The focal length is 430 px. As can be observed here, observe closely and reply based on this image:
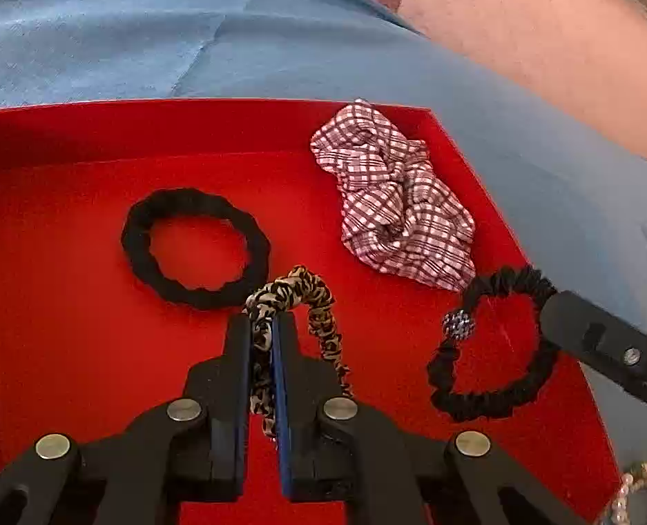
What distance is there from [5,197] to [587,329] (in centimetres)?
22.7

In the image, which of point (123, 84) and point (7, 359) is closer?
point (7, 359)

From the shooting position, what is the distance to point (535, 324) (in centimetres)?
19.6

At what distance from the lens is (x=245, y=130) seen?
19.2cm

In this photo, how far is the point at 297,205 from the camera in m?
0.200

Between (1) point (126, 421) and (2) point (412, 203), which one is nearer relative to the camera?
(1) point (126, 421)

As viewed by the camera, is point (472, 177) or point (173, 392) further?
point (472, 177)

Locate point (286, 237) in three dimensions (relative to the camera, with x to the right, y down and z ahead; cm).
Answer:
(-1.7, -1.1, 18.8)

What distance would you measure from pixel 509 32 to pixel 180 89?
409mm

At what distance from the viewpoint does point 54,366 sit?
121 millimetres

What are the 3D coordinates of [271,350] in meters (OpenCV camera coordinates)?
(-0.013, 0.023, 0.110)

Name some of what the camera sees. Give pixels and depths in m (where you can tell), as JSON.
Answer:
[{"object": "leopard-print scrunchie", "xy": [300, 299], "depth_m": 0.137}, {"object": "red tray", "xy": [44, 306], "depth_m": 0.128}, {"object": "red checked scrunchie", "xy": [393, 196], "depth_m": 0.184}, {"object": "pearl bracelet", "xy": [641, 510]}, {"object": "black hair tie", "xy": [195, 248]}]

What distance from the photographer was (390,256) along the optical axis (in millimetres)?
186

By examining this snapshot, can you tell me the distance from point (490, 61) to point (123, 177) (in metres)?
0.456

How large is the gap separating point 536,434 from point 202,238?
0.191 m

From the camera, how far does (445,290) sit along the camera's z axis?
21.1cm

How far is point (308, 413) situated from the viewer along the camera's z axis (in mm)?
84

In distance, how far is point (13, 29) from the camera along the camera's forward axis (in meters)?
0.171
